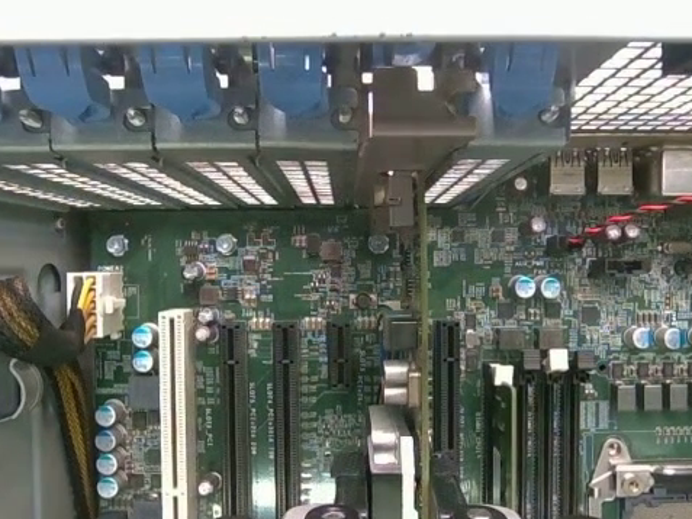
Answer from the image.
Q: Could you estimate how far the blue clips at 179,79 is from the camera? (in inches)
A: Somewhere near 4.0 inches.
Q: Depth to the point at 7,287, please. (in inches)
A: The depth is 6.2 inches.
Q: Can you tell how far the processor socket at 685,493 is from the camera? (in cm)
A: Depth: 21.7 centimeters.
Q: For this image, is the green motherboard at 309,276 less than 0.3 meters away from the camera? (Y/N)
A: Y
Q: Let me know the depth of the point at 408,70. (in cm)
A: Around 11.1 centimeters.
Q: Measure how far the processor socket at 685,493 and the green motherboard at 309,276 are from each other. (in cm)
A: Close to 17.2 centimeters.
